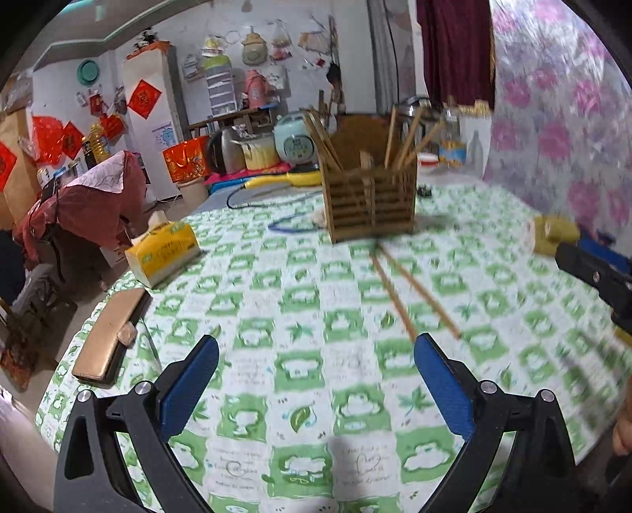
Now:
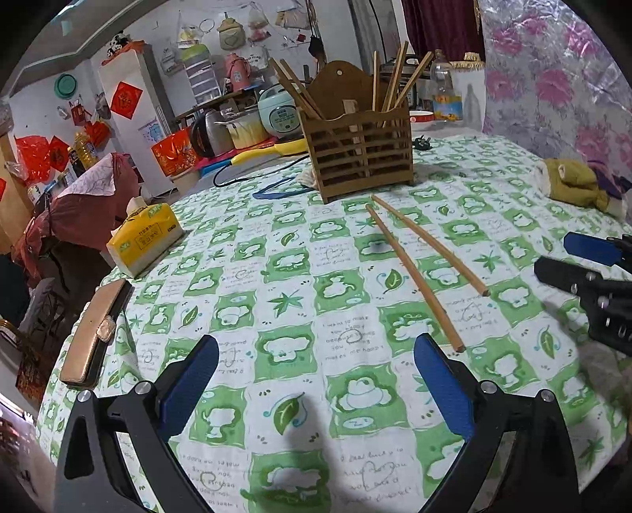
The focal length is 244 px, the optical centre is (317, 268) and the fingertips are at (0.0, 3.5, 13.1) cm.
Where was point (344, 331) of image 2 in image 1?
[346, 358]
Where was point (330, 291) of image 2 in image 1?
[336, 325]
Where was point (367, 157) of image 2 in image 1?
[375, 208]
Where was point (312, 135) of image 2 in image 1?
[331, 184]
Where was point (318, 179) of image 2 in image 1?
[330, 223]
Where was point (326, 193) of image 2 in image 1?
[335, 236]
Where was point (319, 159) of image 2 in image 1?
[334, 206]
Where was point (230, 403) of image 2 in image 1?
[254, 408]
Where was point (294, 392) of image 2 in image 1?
[307, 401]
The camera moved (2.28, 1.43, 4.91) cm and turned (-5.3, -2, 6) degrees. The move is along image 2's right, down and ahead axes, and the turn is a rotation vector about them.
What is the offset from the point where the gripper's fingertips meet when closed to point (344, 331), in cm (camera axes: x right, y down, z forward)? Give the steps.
Same point in image 1: (346, 358)
Lens distortion: too large to triangulate
Depth by eye ≈ 16.7 cm
Right of the camera = (x - centre x) · depth / focal length = (344 - 317) · 16.7 / 244 = 1.8 cm
Down from the camera = (y - centre y) · depth / focal length = (331 - 268) · 16.7 / 244 = 4.3 cm
Offset = (right, down, depth) - fingertips = (1.8, 4.3, 16.7) - (0.0, 3.5, 13.1) = (1.8, 0.8, 3.6) cm
Is that point where the fingertips would close? no
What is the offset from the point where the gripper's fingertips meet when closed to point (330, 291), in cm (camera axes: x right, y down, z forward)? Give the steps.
Same point in image 1: (336, 325)
Lens distortion: small
Without the rotation = (336, 325) rotated by (5.3, 2, -6) degrees = (349, 299)
Parallax in x = 349 - 330 = 19 px
Pixels from centre = 349 - 317 = 32 px
Depth = (focal length · move right - pixels from centre · move ahead) / parallax = (244 · 2.28 - 32 · 4.91) / 19 = (556.32 - 157.12) / 19 = 399.2 / 19 = 21.0 cm
Right of the camera = (x - centre x) · depth / focal length = (330 - 317) · 21.0 / 244 = 1.1 cm
Down from the camera = (y - centre y) · depth / focal length = (291 - 268) · 21.0 / 244 = 2.0 cm
Offset = (right, down, depth) - fingertips = (1.1, 2.0, 21.0) - (0.0, 3.5, 13.1) = (1.1, -1.5, 7.9) cm
Is that point where the fingertips would close? no
